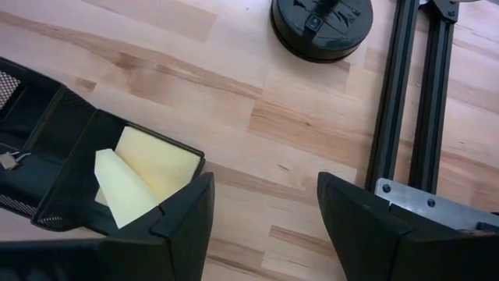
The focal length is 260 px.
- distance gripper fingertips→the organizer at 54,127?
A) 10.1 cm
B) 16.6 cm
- B
